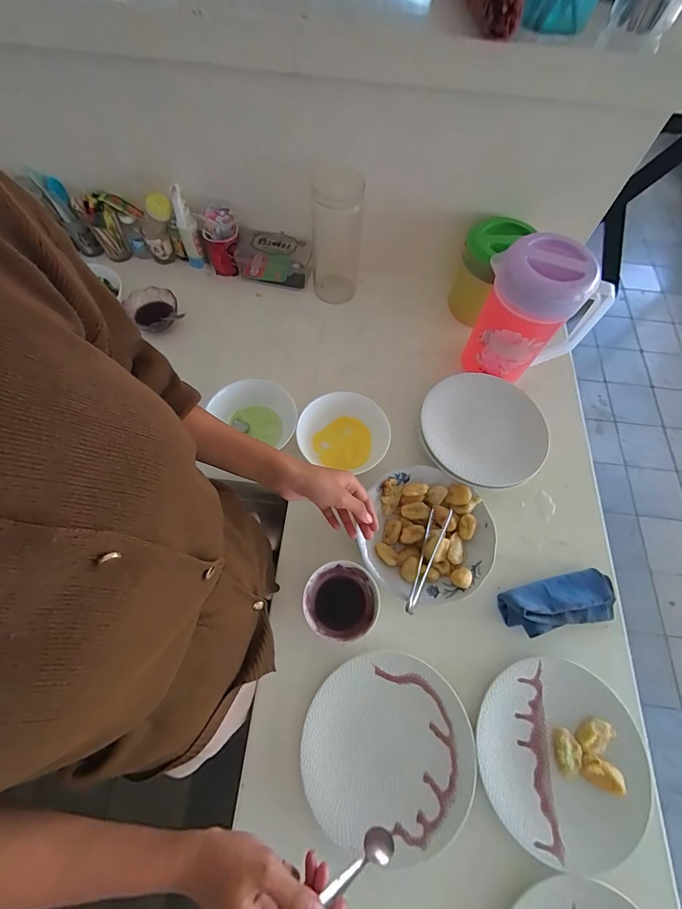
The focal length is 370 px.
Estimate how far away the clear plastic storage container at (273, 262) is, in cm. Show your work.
Opposite edges: (235, 251), (310, 266)
Actual size: about 15.9 cm
Size in the image = sqrt((310 - 235)^2 + (266 - 251)^2) = 76 px
Distance = focal length * actual size / size in the image = 370 * 15.9 / 76 = 77.4 cm
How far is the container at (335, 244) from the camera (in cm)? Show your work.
Opposite edges: (337, 167), (337, 304)
Actual size: about 26.0 cm
Size in the image = 304 - 167 = 137 px
Distance = focal length * actual size / size in the image = 370 * 26.0 / 137 = 70.2 cm
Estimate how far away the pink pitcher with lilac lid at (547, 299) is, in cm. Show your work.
Opposite edges: (560, 235), (513, 383)
Actual size: about 25.2 cm
Size in the image = sqrt((560 - 513)^2 + (383 - 235)^2) = 155 px
Distance = focal length * actual size / size in the image = 370 * 25.2 / 155 = 60.2 cm
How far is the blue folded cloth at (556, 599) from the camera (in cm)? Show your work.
Opposite edges: (501, 616), (614, 590)
Actual size: about 16.0 cm
Size in the image = sqrt((614 - 501)^2 + (616 - 590)^2) = 116 px
Distance = focal length * actual size / size in the image = 370 * 16.0 / 116 = 51.0 cm
